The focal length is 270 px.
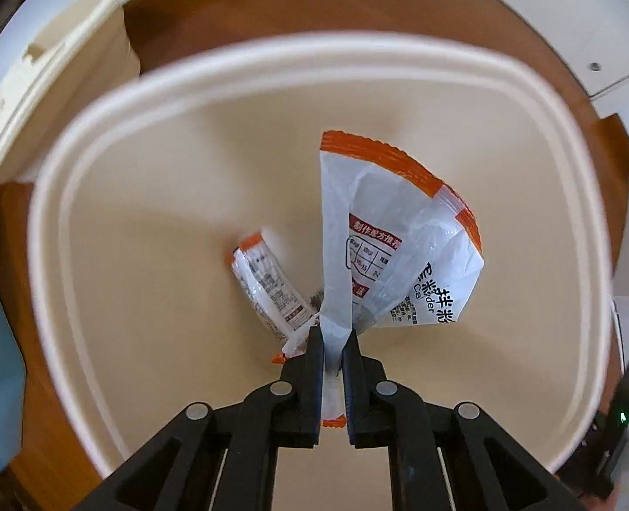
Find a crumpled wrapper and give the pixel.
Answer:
(269, 287)

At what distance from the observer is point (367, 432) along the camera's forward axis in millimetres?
60

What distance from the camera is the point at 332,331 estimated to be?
0.101 meters

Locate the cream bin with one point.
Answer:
[547,104]

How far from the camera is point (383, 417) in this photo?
0.065m

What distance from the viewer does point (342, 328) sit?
0.330 feet

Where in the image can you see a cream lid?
(44, 73)

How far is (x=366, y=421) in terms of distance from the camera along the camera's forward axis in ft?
0.209
